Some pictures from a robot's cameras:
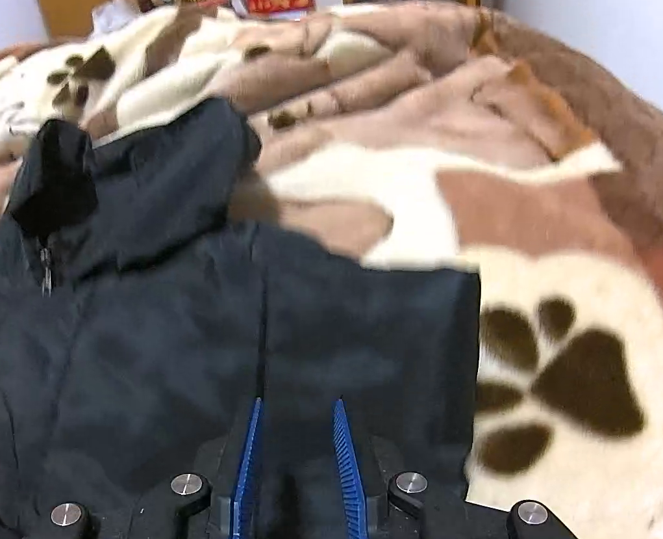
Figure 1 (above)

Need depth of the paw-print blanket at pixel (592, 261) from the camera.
About 24.3cm.

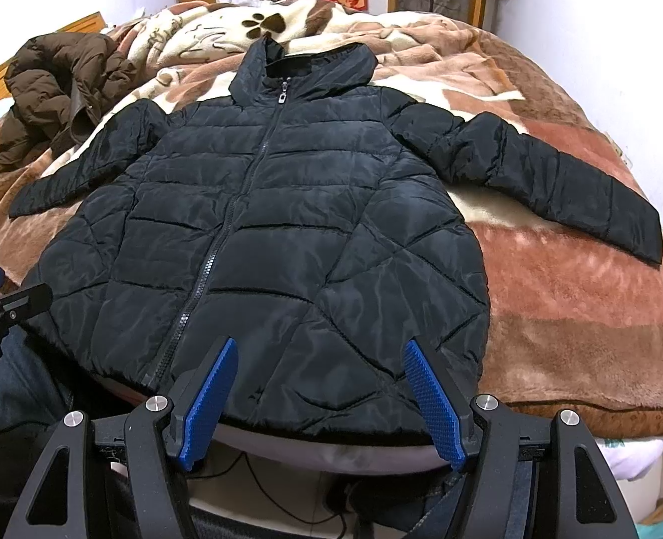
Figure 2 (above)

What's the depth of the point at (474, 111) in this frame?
About 48.6cm.

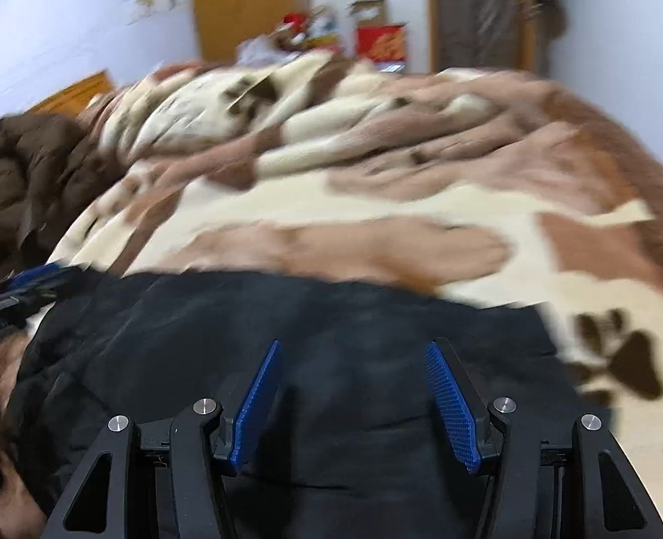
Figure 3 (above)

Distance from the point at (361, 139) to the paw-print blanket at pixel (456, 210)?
About 20.3cm.

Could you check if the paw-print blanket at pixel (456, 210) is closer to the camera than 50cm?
Yes.

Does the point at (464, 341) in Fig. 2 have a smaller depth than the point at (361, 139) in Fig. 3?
Yes.

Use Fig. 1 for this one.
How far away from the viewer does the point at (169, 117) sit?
About 45.1cm.

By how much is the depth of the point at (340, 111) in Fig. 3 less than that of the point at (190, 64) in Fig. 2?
21.7cm.

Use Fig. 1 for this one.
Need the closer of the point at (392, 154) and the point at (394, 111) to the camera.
The point at (392, 154).

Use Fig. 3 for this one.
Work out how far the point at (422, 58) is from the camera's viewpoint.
About 205.4cm.

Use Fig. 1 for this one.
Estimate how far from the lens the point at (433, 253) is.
About 27.5cm.

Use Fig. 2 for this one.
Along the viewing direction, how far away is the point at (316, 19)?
About 65.3cm.

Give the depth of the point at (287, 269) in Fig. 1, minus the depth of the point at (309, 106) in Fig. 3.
-30.8cm.

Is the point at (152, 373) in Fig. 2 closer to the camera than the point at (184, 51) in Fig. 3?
Yes.

